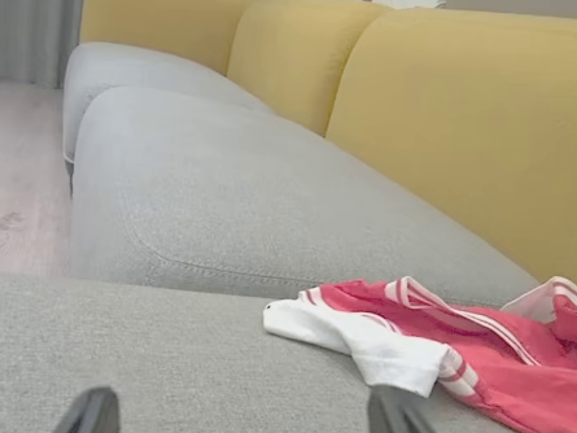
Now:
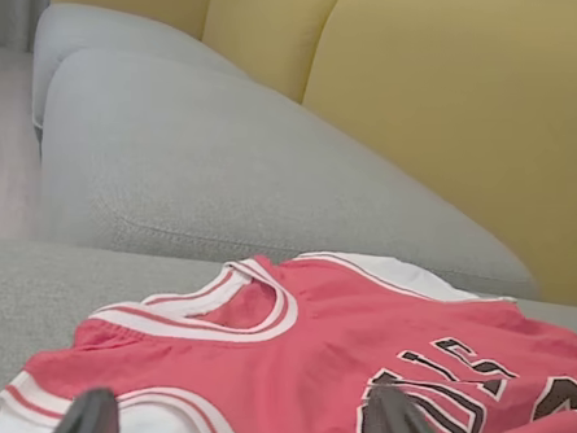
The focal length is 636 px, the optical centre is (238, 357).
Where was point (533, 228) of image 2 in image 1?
[559, 259]
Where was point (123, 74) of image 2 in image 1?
[153, 111]
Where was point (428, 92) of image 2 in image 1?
[451, 125]
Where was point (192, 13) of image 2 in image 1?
[217, 50]
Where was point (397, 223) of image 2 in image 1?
[424, 255]
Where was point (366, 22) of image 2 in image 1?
[389, 57]
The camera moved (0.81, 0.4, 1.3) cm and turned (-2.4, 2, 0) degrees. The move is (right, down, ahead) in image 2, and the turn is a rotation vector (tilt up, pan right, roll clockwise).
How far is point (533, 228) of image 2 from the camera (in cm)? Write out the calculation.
In image 1: (559, 259)
Lens distortion: small
Without the rotation = (559, 259) rotated by (2.4, -2, 0) degrees = (534, 233)
Shift in y = 233 - 228 = 5 px, too small to triangulate
Estimated depth ~ 83.9 cm
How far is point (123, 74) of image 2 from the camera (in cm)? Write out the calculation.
In image 1: (153, 111)
Lens distortion: small
Without the rotation = (153, 111) rotated by (2.4, -2, 0) degrees = (129, 78)
Shift in x = 129 - 123 = 6 px, too small to triangulate
Estimated depth ~ 111.0 cm
